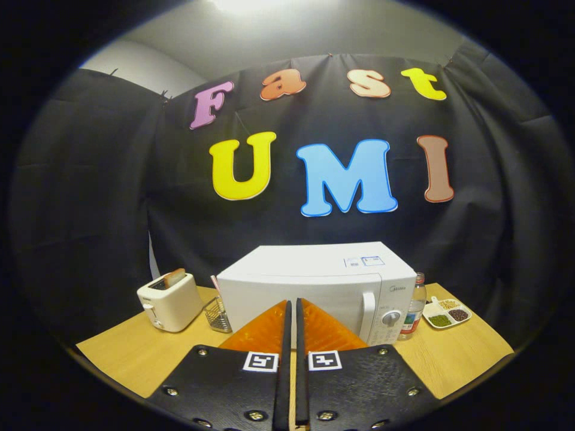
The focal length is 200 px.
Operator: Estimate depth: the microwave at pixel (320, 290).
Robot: 12.3 in
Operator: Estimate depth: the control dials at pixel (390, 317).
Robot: 11.3 in
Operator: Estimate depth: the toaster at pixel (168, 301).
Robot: 15.8 in
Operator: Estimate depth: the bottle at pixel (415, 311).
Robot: 11.6 in
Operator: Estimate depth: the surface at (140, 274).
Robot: 29.8 in
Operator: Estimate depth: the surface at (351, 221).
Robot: 25.1 in
